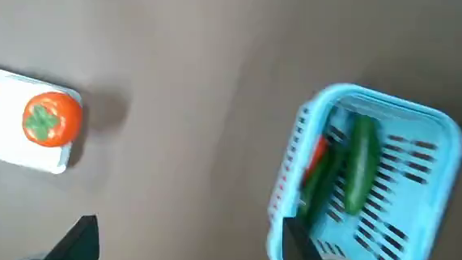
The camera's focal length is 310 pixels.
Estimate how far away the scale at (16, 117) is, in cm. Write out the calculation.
Real span ≈ 14.7 cm
Edge pixels: (5, 160), (28, 77)
Span in pixels = √((28 - 5)² + (160 - 77)²) = 86 px
Depth = focal length · real span / span in pixels = 310 · 14.7 / 86 = 53.0 cm
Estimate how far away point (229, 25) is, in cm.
54.6
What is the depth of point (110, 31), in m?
0.547
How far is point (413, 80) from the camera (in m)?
0.552
